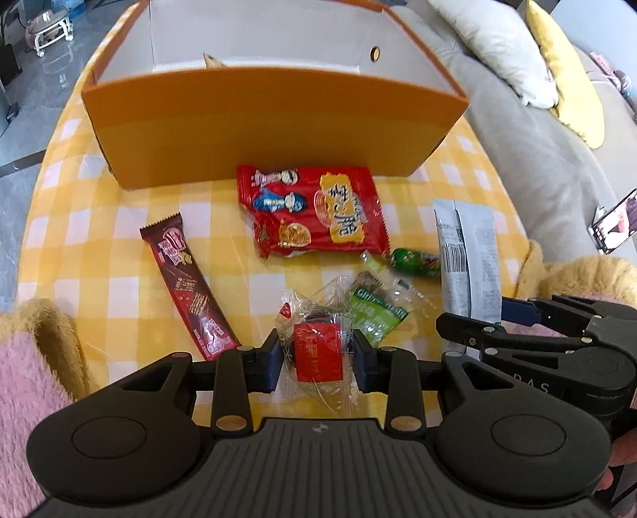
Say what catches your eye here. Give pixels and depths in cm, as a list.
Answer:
- red label [317,351]: 12.6 cm
- orange box [270,120]: 19.0 cm
- brown chocolate bar [184,285]: 19.2 cm
- green raisin pack [376,309]: 19.9 cm
- red chip bag [314,211]: 22.7 cm
- small green candy [416,261]: 24.2 cm

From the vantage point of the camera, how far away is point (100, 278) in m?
0.186

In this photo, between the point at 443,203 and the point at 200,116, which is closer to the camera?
the point at 200,116

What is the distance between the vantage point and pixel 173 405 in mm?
63

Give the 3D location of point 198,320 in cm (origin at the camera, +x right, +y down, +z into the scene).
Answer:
(-8.2, 3.7, 18.7)

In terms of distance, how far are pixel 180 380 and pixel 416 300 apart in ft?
0.689

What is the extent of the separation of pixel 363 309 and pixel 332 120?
5.46 inches

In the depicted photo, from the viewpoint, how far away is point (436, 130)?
23.2cm

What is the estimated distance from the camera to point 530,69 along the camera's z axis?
47.1 cm

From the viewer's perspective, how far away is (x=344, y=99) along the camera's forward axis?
186mm

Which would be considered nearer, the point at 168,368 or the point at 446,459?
the point at 446,459

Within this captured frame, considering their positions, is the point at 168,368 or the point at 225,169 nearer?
the point at 168,368

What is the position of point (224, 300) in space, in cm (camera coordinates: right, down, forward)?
(-6.9, 2.5, 20.9)

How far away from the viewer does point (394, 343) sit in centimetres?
22.7

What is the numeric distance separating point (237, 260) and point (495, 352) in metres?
0.185

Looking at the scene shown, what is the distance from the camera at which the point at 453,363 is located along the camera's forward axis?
8.7 centimetres

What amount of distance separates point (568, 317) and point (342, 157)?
0.223 m

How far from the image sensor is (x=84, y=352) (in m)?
0.163
